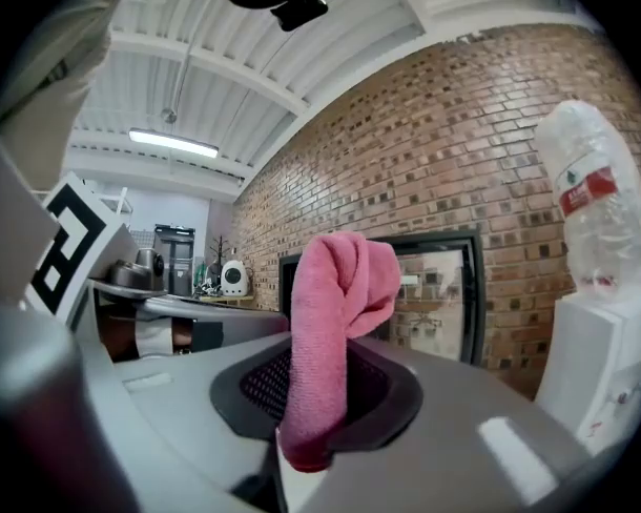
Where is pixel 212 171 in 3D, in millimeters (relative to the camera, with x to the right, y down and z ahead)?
(-2013, -1577, 2424)

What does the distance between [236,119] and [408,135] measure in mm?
2127

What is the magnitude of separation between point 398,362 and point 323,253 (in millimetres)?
69

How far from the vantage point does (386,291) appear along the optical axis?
104mm

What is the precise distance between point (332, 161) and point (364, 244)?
113.2cm

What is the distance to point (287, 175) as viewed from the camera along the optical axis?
1.448 metres

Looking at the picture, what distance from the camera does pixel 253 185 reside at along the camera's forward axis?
85.07 inches

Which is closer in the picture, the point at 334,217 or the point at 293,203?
the point at 334,217

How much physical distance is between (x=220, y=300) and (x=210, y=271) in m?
1.374

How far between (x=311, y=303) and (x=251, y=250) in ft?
6.766

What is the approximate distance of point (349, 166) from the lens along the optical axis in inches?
35.81

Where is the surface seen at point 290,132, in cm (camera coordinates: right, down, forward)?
(-34.2, -140.7, 152.2)

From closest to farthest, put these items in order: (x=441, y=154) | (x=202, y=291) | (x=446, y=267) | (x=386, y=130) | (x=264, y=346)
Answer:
1. (x=264, y=346)
2. (x=446, y=267)
3. (x=441, y=154)
4. (x=386, y=130)
5. (x=202, y=291)

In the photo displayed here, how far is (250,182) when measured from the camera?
2.295 metres

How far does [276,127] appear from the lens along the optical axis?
5.776 ft

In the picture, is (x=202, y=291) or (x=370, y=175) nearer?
(x=370, y=175)

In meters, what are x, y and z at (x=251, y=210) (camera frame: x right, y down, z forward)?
(-0.968, -0.642, 2.084)

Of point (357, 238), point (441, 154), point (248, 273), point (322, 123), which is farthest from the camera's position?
point (248, 273)

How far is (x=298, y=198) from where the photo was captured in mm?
1272

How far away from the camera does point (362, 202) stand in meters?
0.834

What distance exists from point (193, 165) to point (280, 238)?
2.543m

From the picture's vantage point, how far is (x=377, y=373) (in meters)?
0.065
